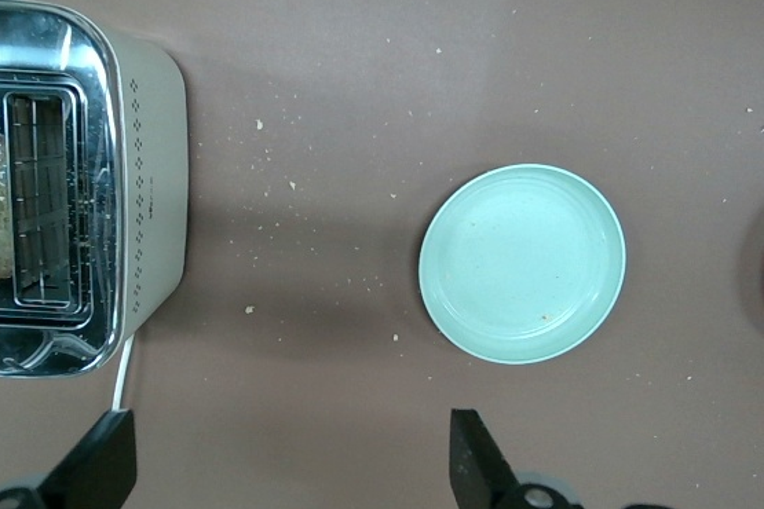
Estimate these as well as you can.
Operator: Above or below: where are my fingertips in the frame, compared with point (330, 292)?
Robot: Below
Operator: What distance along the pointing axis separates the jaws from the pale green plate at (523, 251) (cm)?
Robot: About 36.1 centimetres
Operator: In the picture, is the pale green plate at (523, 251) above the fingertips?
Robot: Yes
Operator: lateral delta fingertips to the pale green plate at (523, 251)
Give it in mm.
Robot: Right by 202 millimetres
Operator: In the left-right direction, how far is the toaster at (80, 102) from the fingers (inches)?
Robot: Left by 5.6 inches
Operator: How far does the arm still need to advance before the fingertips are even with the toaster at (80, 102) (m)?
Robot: About 0.174 metres
